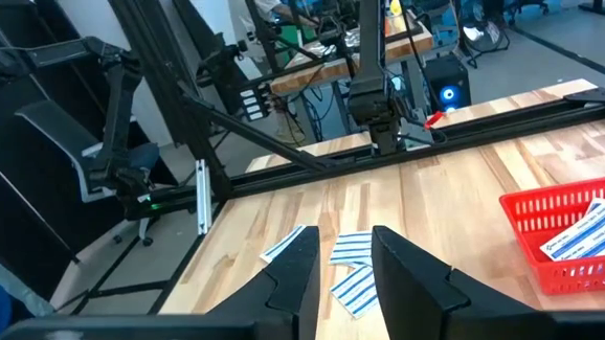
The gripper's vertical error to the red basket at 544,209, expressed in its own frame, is 10.8 centimeters down.
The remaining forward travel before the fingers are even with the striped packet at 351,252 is 32.6 centimeters.
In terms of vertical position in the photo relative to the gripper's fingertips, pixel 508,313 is further down.
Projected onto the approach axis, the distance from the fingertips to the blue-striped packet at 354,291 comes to 25.4 centimeters.
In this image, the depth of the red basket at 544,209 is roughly 39.1 centimeters.
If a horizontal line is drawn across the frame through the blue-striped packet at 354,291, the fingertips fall above it.
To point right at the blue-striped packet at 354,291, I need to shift 3.3 centimeters right and 21.5 centimeters down.
